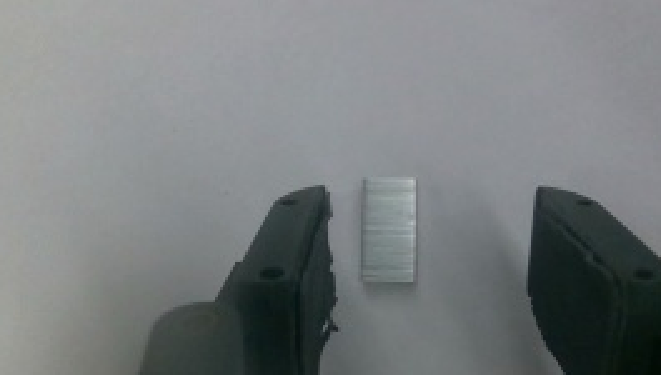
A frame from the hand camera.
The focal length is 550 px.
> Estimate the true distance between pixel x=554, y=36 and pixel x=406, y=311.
7.9 centimetres
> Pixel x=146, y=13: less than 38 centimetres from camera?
Yes
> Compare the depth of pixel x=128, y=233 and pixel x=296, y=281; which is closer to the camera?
Pixel x=296, y=281
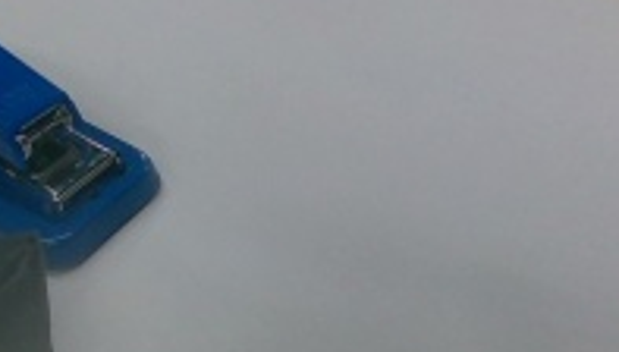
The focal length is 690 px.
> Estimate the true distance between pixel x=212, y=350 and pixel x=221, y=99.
10.9 centimetres
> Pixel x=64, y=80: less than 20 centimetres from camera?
No
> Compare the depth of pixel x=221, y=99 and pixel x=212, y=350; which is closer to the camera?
Pixel x=212, y=350
